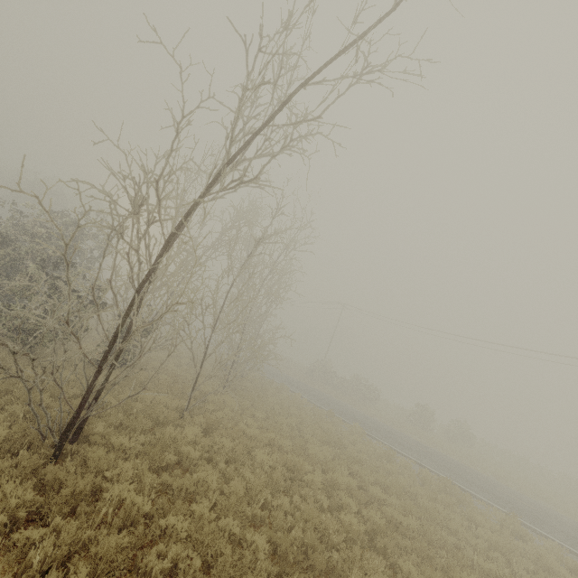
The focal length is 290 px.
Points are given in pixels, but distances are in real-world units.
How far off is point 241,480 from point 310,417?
32.4 feet

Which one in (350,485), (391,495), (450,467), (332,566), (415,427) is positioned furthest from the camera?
(415,427)

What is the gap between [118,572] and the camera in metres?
4.05

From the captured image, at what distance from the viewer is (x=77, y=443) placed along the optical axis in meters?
6.99

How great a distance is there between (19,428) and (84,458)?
4.93ft

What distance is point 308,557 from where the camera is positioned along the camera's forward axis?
19.7 feet

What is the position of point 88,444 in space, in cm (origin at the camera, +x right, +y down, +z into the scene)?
(-510, 395, 734)

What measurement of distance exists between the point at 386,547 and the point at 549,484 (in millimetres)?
30498

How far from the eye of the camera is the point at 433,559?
22.7 ft

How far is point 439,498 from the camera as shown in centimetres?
1098

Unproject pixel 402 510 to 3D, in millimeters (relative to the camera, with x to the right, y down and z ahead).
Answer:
(3484, 6815, 8883)

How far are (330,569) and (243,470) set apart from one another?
3.29m

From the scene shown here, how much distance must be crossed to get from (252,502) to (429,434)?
2744 centimetres

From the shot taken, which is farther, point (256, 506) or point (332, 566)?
point (256, 506)

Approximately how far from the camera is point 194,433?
8945 mm

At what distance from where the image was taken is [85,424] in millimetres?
7457

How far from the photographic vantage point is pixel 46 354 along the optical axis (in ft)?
38.8

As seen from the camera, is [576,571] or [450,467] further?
[450,467]

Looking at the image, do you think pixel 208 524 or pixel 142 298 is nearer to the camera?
pixel 208 524

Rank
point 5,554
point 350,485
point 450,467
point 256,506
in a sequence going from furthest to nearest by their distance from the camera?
point 450,467
point 350,485
point 256,506
point 5,554

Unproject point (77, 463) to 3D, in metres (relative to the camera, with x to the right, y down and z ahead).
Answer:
(-4.32, 3.57, 5.90)

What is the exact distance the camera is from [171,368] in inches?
665
